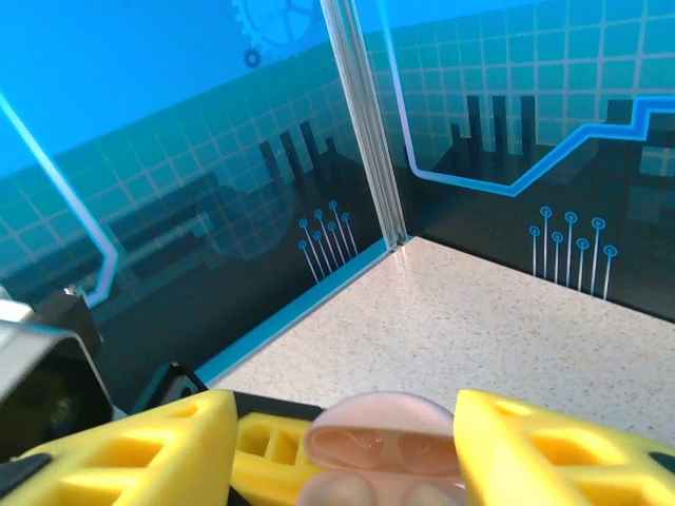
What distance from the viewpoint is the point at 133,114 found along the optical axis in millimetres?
569

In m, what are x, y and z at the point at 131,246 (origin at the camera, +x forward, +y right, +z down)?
(0.617, -0.312, -0.017)

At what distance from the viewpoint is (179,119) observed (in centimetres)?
60.8

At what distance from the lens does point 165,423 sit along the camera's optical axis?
2.90 inches

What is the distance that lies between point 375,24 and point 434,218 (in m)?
0.364

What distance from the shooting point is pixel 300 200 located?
2.539 ft

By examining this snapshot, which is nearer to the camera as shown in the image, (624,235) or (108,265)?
(624,235)

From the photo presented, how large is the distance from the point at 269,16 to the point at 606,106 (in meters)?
0.495

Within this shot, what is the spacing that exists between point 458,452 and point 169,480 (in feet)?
0.202

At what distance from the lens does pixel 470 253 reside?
787 mm

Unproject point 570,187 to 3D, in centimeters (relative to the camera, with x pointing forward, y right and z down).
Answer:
(56.3, 31.8, -9.6)

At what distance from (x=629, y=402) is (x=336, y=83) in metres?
0.651

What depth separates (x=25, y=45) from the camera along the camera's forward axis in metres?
0.483

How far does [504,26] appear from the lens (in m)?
0.521

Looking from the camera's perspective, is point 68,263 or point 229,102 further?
point 229,102

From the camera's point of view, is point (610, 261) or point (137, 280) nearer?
point (610, 261)

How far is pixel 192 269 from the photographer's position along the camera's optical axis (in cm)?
68.6

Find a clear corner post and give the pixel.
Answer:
(364,116)

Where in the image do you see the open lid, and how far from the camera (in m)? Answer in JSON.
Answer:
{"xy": [385, 430], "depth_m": 0.104}
